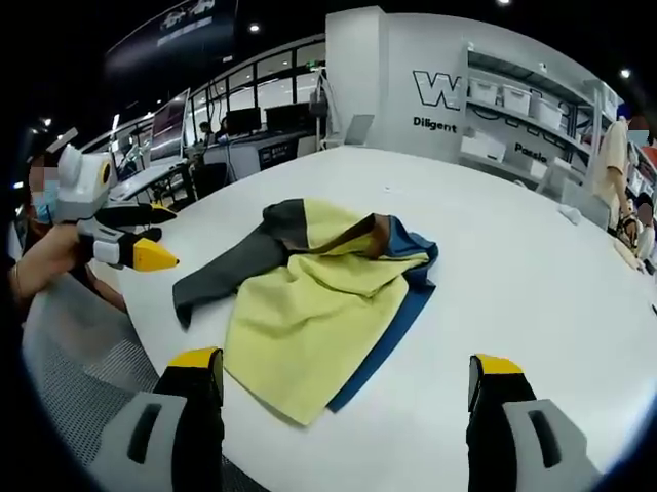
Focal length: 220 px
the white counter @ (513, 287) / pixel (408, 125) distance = 2576 mm
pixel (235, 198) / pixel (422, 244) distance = 484 mm
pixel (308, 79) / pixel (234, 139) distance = 1780 mm
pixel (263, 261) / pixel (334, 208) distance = 139 mm
